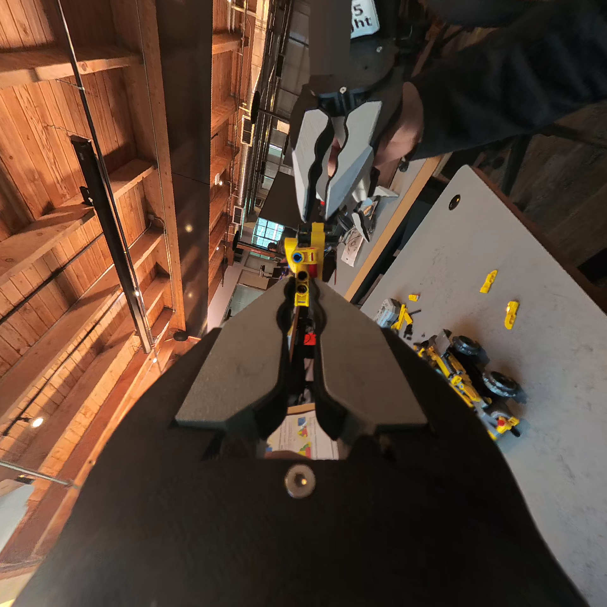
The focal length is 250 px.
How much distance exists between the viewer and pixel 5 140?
84.94 inches

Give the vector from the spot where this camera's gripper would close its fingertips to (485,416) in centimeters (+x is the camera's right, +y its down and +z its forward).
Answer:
(23.0, 15.7, 17.0)

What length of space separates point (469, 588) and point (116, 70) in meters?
4.742

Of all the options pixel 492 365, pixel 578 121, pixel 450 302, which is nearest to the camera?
pixel 492 365

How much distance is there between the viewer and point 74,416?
12.165ft

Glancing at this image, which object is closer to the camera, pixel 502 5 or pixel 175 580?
pixel 175 580

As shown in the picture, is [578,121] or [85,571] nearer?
[85,571]

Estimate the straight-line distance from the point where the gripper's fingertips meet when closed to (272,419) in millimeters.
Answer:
94

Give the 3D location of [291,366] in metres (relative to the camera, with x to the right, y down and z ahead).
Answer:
(-0.115, 0.634, 2.546)

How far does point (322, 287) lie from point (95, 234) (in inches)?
176.25

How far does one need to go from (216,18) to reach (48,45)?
3582mm

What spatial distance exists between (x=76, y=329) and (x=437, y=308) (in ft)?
13.773

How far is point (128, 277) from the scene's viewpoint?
3.742 m

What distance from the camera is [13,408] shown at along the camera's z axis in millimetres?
2648

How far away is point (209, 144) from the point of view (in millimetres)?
3685

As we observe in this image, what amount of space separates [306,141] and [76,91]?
3.994m

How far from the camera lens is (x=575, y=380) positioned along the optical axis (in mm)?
272

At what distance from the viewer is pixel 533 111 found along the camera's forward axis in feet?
0.799

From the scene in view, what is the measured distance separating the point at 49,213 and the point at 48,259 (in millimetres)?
514

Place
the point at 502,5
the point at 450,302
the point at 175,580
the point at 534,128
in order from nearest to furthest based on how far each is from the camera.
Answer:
the point at 175,580
the point at 534,128
the point at 450,302
the point at 502,5

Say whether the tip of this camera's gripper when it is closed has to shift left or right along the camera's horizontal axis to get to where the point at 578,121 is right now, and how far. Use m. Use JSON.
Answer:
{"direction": "right", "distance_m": 1.122}

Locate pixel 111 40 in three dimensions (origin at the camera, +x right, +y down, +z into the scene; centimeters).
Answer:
(-218.9, -298.7, 289.8)

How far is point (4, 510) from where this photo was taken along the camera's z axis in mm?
2076

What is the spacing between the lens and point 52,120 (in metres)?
2.497

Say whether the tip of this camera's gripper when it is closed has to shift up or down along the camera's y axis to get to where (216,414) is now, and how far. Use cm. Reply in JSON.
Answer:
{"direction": "down", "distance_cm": 4.4}

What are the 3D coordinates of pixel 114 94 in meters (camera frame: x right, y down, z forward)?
(-2.323, -2.575, 3.131)

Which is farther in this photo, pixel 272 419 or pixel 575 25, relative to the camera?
pixel 575 25
